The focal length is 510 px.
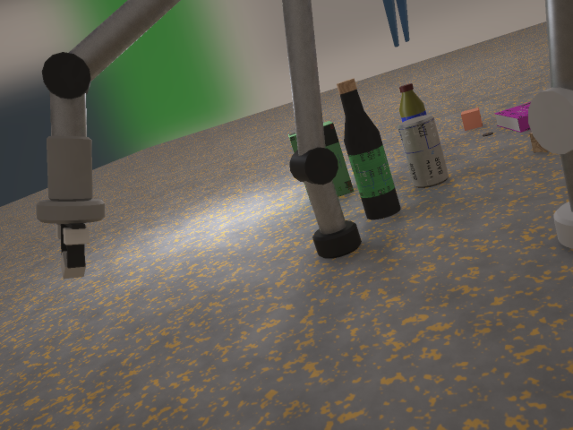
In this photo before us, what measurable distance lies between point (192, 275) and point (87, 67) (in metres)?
0.414

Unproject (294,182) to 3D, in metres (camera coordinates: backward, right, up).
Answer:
(-1.399, 0.021, 0.089)

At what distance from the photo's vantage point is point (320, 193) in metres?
0.742

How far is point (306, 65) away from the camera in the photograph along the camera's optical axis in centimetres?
70.8

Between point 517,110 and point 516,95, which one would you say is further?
point 516,95

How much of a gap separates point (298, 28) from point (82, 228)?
38.4 cm

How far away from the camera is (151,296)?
86.3cm

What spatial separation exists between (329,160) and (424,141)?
10.55 inches

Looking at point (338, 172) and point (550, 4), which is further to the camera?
point (338, 172)

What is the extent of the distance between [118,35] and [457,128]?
3.268 feet

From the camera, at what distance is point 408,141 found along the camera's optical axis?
3.040 ft

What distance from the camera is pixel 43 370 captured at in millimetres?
713

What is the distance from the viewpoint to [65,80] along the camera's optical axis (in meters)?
0.598

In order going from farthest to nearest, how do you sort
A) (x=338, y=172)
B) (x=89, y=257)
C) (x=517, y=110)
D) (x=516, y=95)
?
(x=516, y=95) > (x=89, y=257) > (x=517, y=110) > (x=338, y=172)

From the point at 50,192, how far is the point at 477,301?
0.499 metres

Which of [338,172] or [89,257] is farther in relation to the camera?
[89,257]

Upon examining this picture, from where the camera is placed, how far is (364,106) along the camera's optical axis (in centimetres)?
273.9

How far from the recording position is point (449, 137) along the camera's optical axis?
4.247 feet

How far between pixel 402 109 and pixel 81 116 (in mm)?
759

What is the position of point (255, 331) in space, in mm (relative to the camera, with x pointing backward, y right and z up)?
(-612, -37, -139)

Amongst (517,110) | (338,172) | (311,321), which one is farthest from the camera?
(517,110)

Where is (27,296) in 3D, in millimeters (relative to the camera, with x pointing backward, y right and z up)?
(-1147, -578, -183)

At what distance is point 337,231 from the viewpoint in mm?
756
